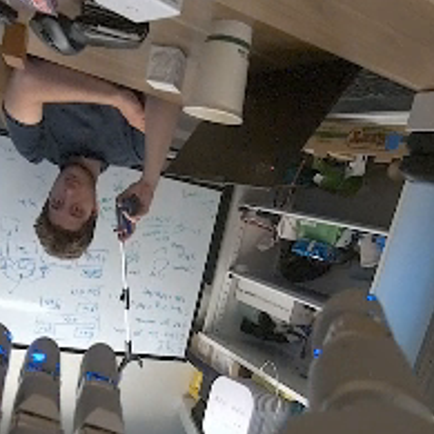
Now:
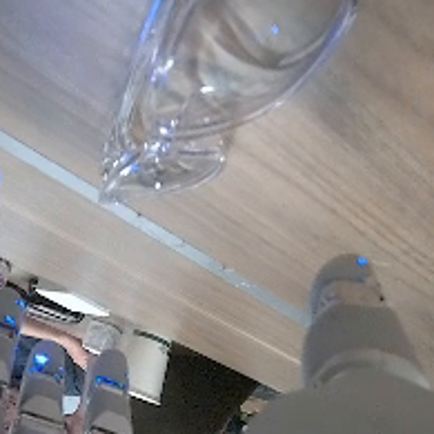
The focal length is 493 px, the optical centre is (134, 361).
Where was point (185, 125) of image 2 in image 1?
out of view
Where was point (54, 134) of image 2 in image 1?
out of view
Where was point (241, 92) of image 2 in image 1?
out of view
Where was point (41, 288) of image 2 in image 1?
out of view
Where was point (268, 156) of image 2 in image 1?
out of view
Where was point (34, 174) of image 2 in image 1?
out of view
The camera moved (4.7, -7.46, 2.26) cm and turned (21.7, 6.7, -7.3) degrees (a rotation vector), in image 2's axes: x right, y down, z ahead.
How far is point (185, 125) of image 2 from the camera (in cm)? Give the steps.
Same point in image 1: out of view, so can't triangulate
Depth ≈ 16.5 cm
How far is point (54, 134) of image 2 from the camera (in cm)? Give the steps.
Same point in image 1: out of view, so can't triangulate
Depth ≈ 22.3 cm
